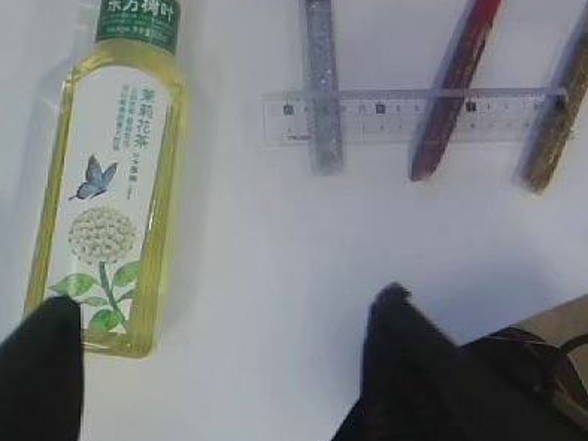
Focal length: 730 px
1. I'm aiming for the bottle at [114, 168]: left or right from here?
It's left for the bottle at [114, 168].
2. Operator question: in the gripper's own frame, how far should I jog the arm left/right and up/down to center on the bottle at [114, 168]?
You'd move 47 mm left and 50 mm down.
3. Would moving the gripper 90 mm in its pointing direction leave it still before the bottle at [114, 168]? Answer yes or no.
yes
